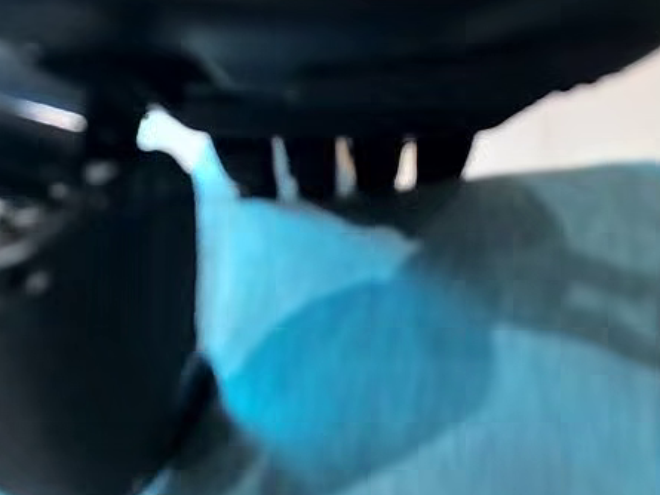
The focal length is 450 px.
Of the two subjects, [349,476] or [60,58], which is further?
[349,476]

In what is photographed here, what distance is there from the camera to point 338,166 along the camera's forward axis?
128 millimetres

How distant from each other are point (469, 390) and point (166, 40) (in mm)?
94

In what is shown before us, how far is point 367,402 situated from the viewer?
10.4 centimetres

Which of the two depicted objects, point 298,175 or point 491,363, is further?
point 298,175

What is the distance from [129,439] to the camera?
0.088 metres

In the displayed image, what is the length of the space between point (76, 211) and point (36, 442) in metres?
0.041

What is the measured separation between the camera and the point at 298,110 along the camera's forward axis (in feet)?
0.245

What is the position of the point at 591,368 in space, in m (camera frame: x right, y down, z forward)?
(0.057, 0.026, 0.094)

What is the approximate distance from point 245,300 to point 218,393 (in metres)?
0.034

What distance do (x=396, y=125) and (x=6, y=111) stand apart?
0.059 m

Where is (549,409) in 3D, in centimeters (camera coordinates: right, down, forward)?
(4.9, 3.6, 9.7)

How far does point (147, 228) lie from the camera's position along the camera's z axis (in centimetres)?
7.3

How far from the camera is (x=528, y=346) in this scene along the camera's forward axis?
100mm

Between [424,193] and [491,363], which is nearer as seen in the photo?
[491,363]

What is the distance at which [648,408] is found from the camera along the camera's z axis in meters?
0.090

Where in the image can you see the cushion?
(519, 341)

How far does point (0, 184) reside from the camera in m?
0.067
